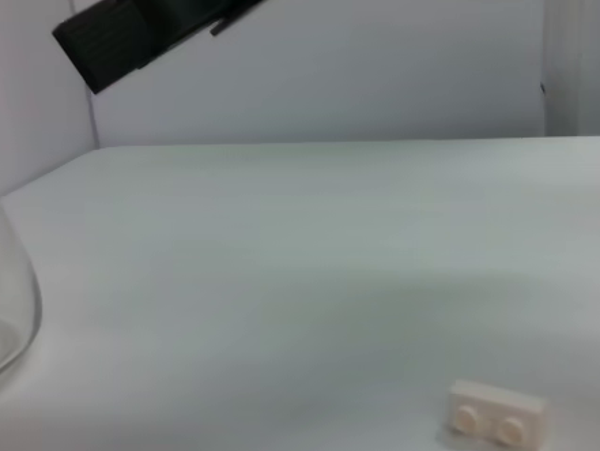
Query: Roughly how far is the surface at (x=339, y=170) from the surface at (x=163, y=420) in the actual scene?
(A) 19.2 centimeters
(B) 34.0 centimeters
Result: B
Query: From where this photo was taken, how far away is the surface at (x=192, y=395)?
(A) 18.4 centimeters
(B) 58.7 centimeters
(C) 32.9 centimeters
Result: C
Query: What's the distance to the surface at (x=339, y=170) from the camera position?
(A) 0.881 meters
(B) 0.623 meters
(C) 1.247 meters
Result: B
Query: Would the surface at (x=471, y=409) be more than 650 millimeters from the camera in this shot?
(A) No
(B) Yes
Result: A
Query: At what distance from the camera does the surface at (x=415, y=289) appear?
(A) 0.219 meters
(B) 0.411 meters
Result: B
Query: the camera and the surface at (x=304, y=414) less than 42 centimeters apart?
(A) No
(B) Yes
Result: B
